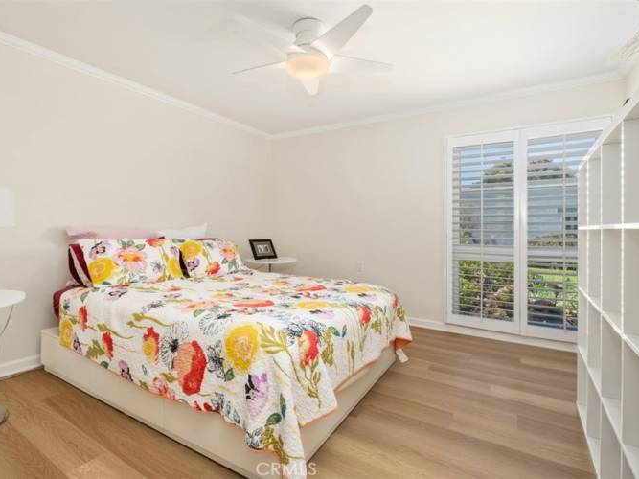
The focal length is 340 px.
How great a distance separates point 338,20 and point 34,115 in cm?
233

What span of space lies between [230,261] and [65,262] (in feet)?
4.43

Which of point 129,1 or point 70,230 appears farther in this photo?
point 70,230

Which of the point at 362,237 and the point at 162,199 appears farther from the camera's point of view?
the point at 362,237

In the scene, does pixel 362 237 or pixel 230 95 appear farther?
pixel 362 237

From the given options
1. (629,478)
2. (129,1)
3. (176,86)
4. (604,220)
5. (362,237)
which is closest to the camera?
(629,478)

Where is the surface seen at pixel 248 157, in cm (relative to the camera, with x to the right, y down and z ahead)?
(-96, -109, 452)

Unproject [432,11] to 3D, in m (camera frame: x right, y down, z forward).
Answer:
(0.68, -1.38, 2.13)

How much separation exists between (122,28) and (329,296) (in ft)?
7.48

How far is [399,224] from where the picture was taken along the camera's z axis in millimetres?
3987

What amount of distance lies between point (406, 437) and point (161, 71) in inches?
127

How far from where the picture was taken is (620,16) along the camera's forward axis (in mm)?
2272

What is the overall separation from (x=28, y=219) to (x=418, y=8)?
3.05 meters

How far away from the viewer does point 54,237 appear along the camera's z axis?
2583 mm

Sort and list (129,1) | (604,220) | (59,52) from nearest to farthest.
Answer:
1. (604,220)
2. (129,1)
3. (59,52)

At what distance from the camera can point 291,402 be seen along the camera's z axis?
4.45 ft

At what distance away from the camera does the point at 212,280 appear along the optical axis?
283 centimetres

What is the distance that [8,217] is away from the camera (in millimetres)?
1796

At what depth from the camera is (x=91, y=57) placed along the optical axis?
2595 millimetres

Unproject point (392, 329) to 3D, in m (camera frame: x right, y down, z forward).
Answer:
(0.52, 0.66, 2.56)

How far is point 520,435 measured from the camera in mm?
1911

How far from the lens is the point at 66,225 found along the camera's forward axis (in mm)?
2651

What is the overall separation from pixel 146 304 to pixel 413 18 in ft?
7.87
